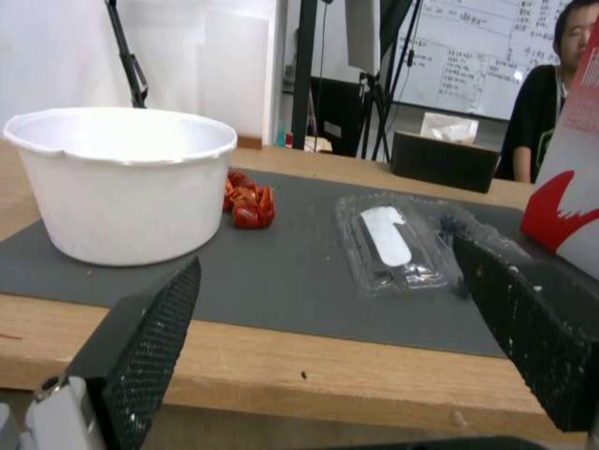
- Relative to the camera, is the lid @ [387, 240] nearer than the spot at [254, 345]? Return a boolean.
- False
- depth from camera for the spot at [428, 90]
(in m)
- Approximately 2.559 metres
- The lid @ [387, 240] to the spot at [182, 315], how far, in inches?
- Approximately 11.6 inches
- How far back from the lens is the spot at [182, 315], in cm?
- Approximately 10.1 centimetres
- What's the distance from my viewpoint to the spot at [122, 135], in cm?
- Approximately 42.2 centimetres
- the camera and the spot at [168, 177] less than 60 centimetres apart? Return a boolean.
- True
